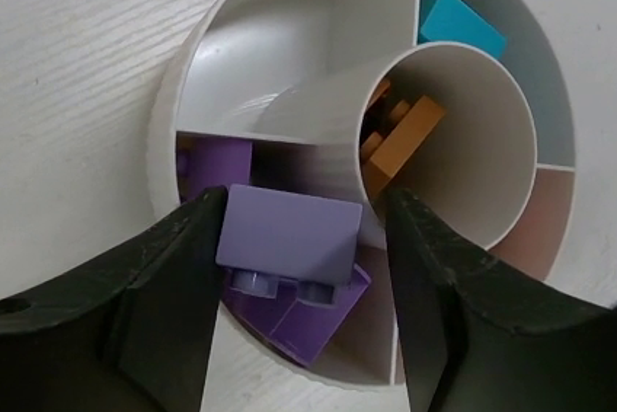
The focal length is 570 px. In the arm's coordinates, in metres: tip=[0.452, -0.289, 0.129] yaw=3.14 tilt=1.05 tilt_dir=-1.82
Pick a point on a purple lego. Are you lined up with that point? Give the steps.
Purple lego: pixel (281, 235)
Spot straight below the gripper: (303, 199)
Offset right in the image ≈ -0.010 m
Offset up in the image ≈ -0.008 m
Image right, in the arm's axes = (cos(yaw), sin(yaw)) = (cos(3.14), sin(3.14)) = (-1.000, 0.002)
Image up, in the arm's axes = (-sin(yaw), cos(yaw)) = (-0.002, -1.000)
Move = offset right * image right + offset up * image up = -0.010 * (-1.000, 0.002) + (-0.008) * (-0.002, -1.000) = (0.010, 0.008) m
New position = tip + move = (0.452, -0.289) + (0.010, 0.008) = (0.462, -0.281) m
Length of the move = sqrt(0.010^2 + 0.008^2) = 0.013 m
Lined up (within 0.02 m)? 0.013 < 0.02, so yes
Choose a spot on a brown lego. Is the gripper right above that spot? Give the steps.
Brown lego: pixel (427, 114)
Spot straight below the gripper: (303, 199)
Offset right in the image ≈ 0.048 m
Offset up in the image ≈ 0.027 m
Image right, in the arm's axes = (cos(yaw), sin(yaw)) = (cos(3.14), sin(3.14)) = (-1.000, 0.002)
Image up, in the arm's axes = (-sin(yaw), cos(yaw)) = (-0.002, -1.000)
Move = offset right * image right + offset up * image up = 0.048 * (-1.000, 0.002) + 0.027 * (-0.002, -1.000) = (-0.048, -0.027) m
New position = tip + move = (0.452, -0.289) + (-0.048, -0.027) = (0.404, -0.316) m
Length of the move = sqrt((-0.048)^2 + (-0.027)^2) = 0.055 m
Lined up (within 0.02 m)? 0.055 >= 0.02, so no
